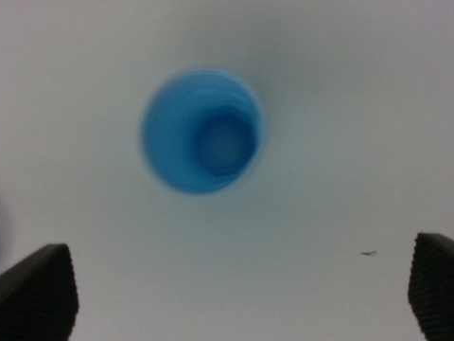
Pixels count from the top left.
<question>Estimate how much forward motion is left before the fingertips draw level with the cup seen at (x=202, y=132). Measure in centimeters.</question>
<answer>18.8 cm.</answer>
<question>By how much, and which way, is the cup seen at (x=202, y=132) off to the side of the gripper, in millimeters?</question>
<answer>Left by 24 mm.</answer>
